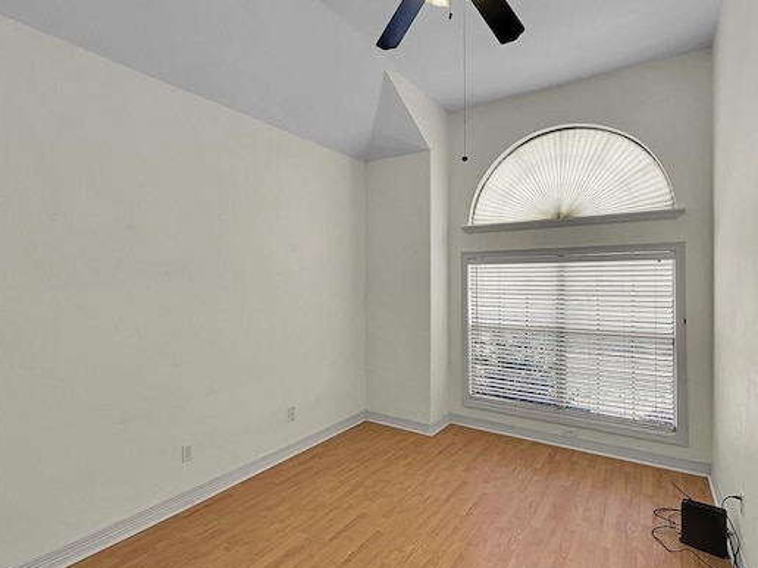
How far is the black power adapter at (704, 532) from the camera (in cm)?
227.7
